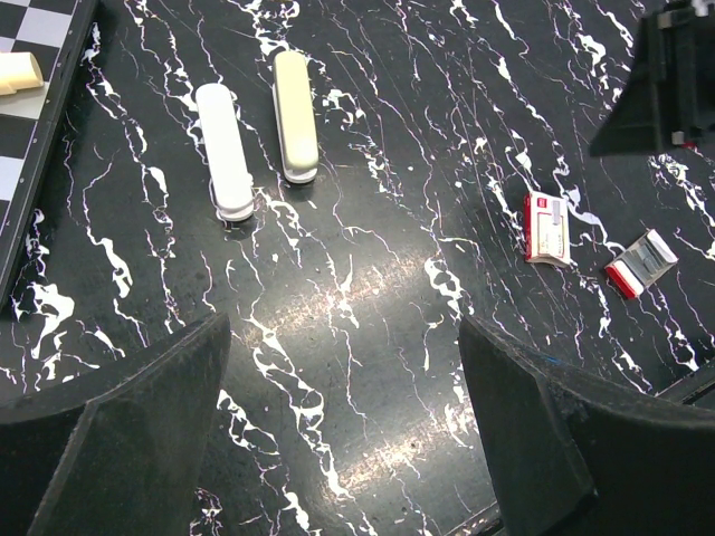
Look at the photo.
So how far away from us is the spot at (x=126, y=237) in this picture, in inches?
14.1 inches
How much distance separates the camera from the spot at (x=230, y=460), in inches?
12.8 inches
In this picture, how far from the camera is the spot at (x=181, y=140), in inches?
15.3 inches
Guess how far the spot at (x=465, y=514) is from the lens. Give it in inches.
13.5 inches
